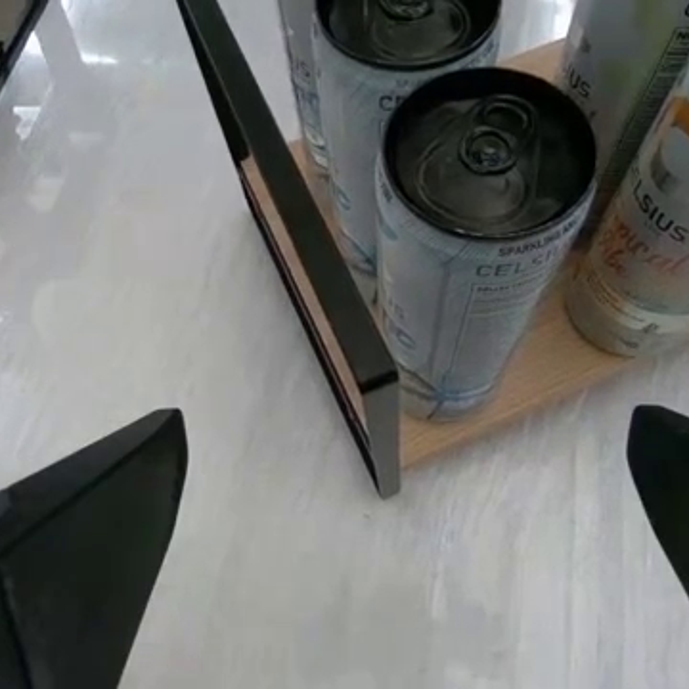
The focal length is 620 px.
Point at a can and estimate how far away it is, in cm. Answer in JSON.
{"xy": [487, 163], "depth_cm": 15.6}
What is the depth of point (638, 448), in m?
0.109
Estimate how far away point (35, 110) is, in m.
0.449
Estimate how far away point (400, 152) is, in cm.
16.1
